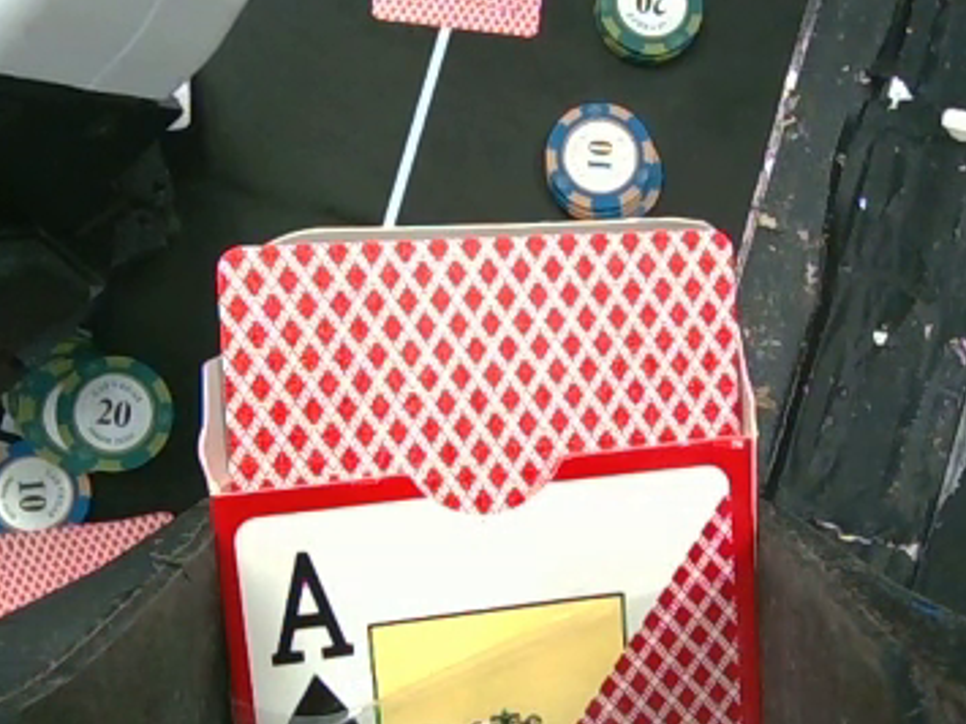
Q1. If this photo were rotated 90 degrees counterclockwise, would the green chip located at x=115, y=406 be below or above the red-backed card located at x=485, y=523? Return JSON.
A1. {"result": "below"}

Q2. Suppose the green chip located at x=115, y=406 is moved to where the red-backed card located at x=485, y=523 now sits. Which way does it go in the image, right or left? Return JSON.
A2. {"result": "right"}

